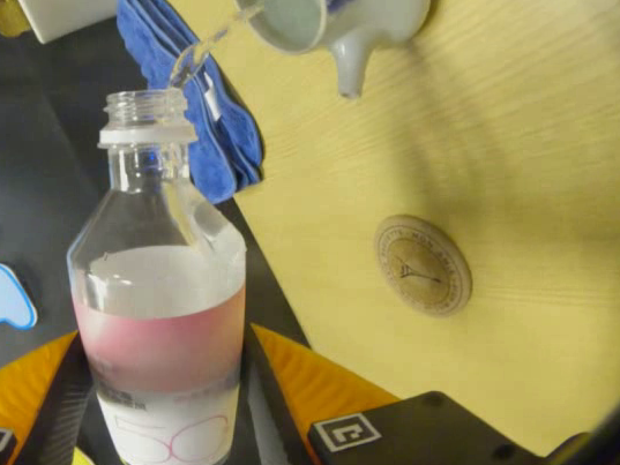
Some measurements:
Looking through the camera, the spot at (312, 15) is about 133 millimeters away.
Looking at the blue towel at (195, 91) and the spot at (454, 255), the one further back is the blue towel at (195, 91).
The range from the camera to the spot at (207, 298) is 101 millimeters.
